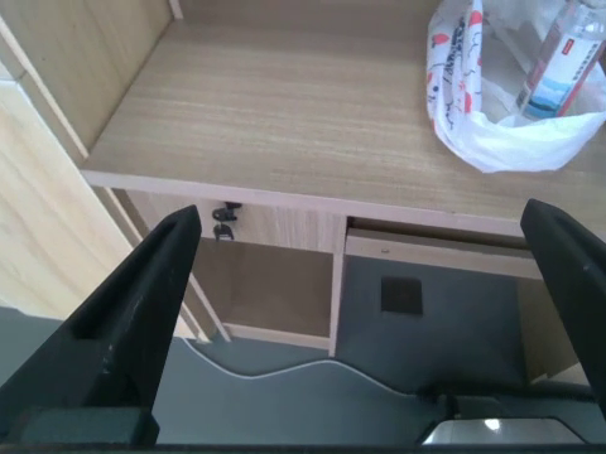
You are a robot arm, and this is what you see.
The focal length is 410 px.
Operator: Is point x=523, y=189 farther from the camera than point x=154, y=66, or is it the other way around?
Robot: point x=154, y=66
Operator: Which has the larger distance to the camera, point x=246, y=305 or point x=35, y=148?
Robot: point x=246, y=305
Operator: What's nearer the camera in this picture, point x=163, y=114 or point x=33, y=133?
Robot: point x=33, y=133
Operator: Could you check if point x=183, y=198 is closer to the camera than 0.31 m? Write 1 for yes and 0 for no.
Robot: 0
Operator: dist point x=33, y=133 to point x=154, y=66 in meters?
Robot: 0.199
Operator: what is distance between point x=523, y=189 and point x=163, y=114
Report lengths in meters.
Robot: 0.448
